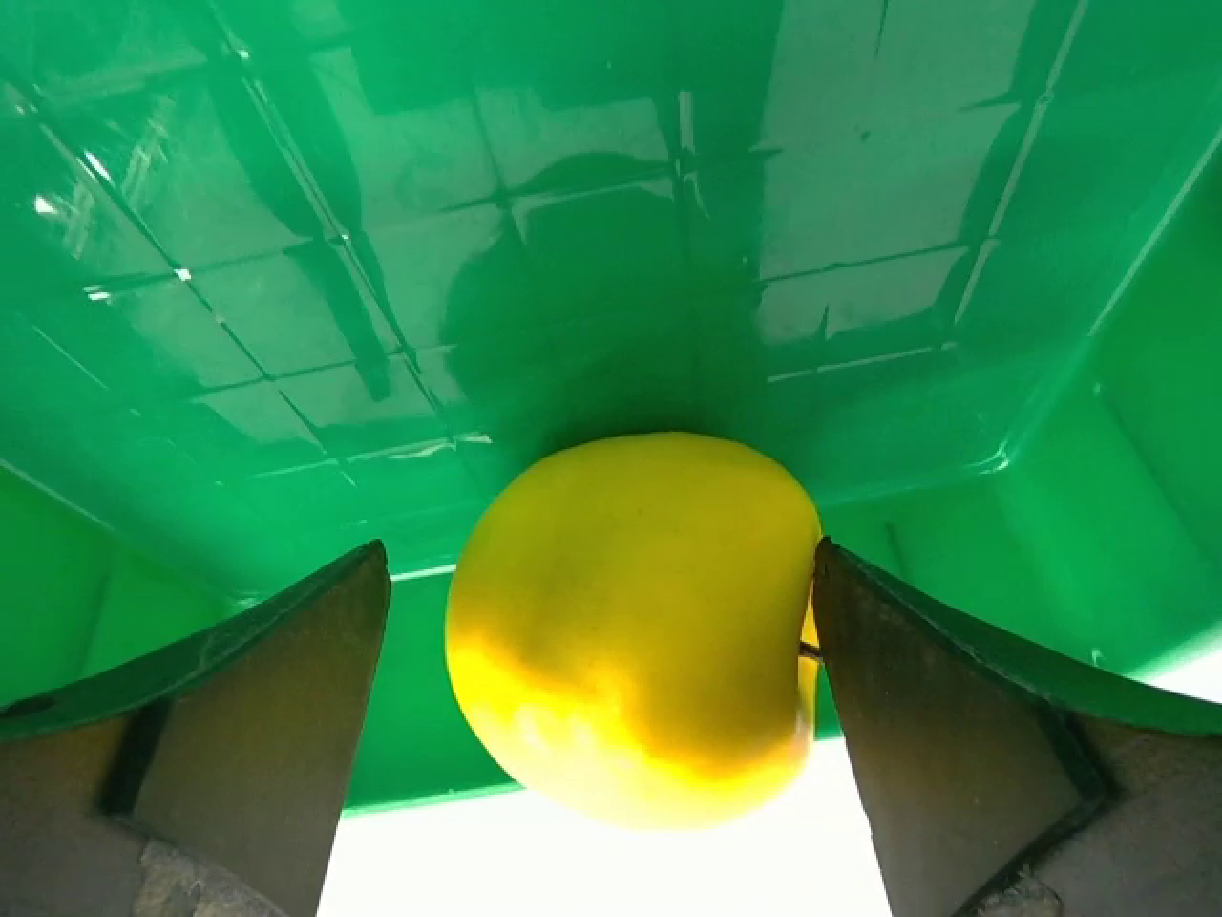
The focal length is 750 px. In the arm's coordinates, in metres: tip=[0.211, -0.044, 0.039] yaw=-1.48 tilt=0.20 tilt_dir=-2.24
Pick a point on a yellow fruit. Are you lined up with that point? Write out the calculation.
Yellow fruit: pixel (631, 621)
Going straight down, the gripper lands at: (597, 564)
Offset right in the image ≈ 0.003 m
Offset up in the image ≈ 0.014 m (measured parallel to the ground, though from here the point appears below the landing spot)
Image right, in the arm's axes = (cos(yaw), sin(yaw)) = (cos(-1.48), sin(-1.48)) = (0.091, -0.996)
Image up, in the arm's axes = (-sin(yaw), cos(yaw)) = (0.996, 0.091)
Move = offset right × image right + offset up × image up = 0.003 × (0.091, -0.996) + 0.014 × (0.996, 0.091) = (0.014, -0.002) m
Target = tip + move = (0.211, -0.044) + (0.014, -0.002) = (0.225, -0.046) m
Distance to move = √(0.014² + (-0.002)²) = 0.014 m
Lined up (within 0.02 m)? 0.014 < 0.02, so yes
